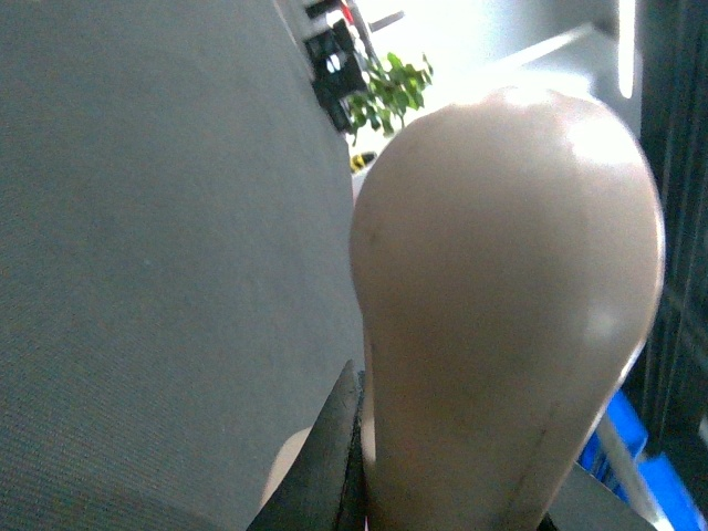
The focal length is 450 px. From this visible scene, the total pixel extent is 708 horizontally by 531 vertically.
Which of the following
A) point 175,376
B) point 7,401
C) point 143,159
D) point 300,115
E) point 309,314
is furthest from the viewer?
point 300,115

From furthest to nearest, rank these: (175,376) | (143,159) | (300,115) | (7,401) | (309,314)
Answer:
(300,115), (309,314), (143,159), (175,376), (7,401)

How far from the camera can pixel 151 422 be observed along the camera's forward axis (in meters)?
0.24

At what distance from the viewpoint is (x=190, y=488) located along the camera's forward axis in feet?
0.83

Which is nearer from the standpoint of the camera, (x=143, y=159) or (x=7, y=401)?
(x=7, y=401)

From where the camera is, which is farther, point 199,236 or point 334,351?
point 334,351

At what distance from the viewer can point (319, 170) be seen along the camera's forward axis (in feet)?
2.81

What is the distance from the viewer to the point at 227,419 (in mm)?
307

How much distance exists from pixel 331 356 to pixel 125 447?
1.085ft

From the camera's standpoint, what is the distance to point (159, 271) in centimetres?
29.9

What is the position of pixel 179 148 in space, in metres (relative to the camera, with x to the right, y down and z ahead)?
(-0.161, -0.110, 0.387)

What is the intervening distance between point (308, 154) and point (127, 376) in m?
0.65

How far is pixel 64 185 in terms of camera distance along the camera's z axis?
0.816 feet

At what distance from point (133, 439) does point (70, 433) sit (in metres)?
0.04

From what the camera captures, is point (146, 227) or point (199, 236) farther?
point (199, 236)

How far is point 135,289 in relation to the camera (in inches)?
10.67

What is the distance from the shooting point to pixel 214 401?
302mm

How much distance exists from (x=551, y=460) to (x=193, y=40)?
23.08 inches

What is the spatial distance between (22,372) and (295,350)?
28.0 centimetres

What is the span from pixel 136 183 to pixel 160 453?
0.18 meters

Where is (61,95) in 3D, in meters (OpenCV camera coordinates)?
(-0.188, -0.111, 0.274)

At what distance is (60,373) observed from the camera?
8.09 inches

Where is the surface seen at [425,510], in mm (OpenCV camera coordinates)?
(9, 35, 65)
